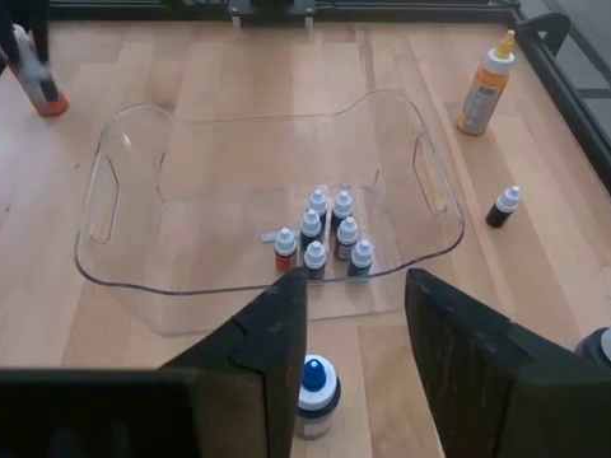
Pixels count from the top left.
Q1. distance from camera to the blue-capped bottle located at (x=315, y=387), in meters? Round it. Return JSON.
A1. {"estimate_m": 0.23}

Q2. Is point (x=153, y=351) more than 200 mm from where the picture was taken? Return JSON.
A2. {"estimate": true}

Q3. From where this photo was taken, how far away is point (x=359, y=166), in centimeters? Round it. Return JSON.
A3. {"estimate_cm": 46}

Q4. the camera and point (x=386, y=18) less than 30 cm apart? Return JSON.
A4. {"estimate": false}

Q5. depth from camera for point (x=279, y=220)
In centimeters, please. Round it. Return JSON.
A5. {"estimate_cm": 41}

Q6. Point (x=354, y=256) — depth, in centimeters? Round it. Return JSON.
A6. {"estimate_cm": 35}

